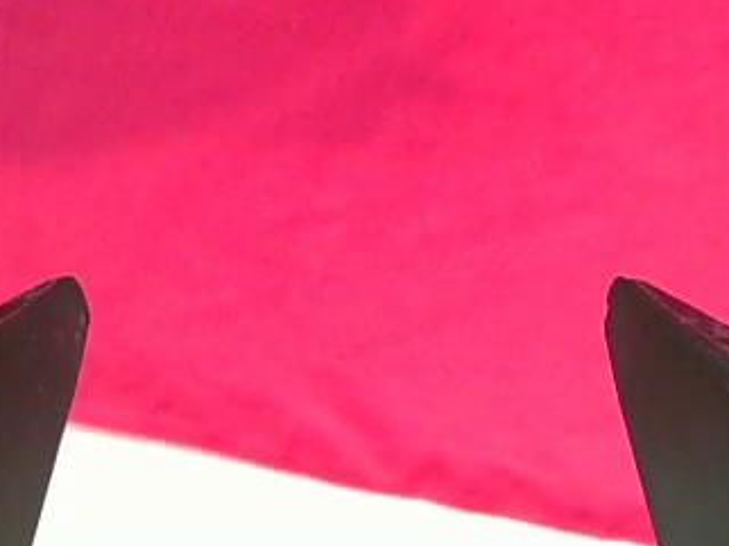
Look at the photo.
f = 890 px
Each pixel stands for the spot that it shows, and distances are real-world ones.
Tell me how far it is between the point at x=170, y=21 and the point at x=395, y=295. Roughly is fine.
4 inches
Please verify whether the lens is less than 20 inches from the point at x=114, y=152. Answer yes or no.
Yes
In this picture, how far from the camera is the point at x=170, y=21? Roughly is fine.
7 inches
I need to know: is the point at x=682, y=352 nearer the camera than the point at x=150, y=404 is? Answer yes or no.
Yes
which is nearer, the point at x=395, y=295 or the point at x=3, y=44
The point at x=3, y=44
Estimate depth: the point at x=721, y=114. Roughly is fine.
8 inches
I want to know how far the point at x=682, y=352 is from the point at x=3, y=44. Roughly is fine.
6 inches
